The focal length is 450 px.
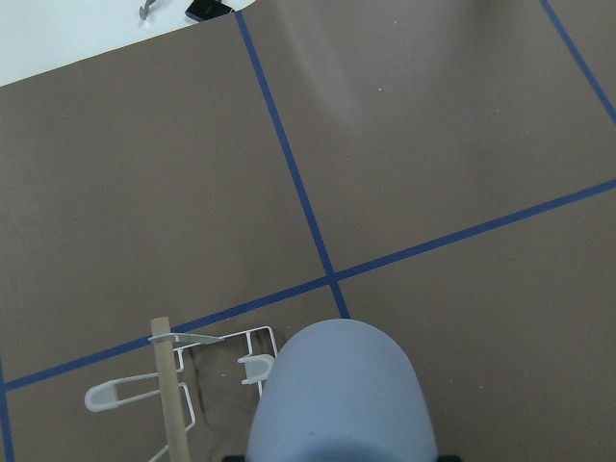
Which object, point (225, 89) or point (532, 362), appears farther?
point (225, 89)

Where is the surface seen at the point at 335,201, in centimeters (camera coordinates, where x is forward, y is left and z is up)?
(54.8, -3.4, 3.8)

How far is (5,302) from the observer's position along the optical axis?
54.1 cm

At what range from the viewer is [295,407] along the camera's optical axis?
0.482 feet

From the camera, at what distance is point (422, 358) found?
0.495m

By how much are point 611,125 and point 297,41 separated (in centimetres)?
41.4

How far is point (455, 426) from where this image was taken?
475mm

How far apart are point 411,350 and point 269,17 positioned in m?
0.479

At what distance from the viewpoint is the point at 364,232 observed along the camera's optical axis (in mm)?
536

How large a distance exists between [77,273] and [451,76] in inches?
21.00

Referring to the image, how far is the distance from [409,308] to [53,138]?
1.671 ft

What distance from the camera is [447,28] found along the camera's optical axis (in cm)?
60.0

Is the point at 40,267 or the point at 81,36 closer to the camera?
the point at 40,267

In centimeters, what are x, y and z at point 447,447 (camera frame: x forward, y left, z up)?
(47.1, -14.7, -22.6)

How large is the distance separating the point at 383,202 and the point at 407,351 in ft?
0.579

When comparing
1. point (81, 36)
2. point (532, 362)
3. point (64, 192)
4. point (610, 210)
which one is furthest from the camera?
point (81, 36)

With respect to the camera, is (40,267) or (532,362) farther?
(40,267)

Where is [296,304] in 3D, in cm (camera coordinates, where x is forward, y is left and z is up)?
(51.8, 1.3, -8.3)

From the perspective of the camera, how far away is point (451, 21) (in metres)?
0.602

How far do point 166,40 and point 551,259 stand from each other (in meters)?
0.575

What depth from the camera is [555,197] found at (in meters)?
0.532

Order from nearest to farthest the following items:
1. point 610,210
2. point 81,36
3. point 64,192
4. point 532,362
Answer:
1. point 532,362
2. point 610,210
3. point 64,192
4. point 81,36

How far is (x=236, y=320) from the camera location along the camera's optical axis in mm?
518
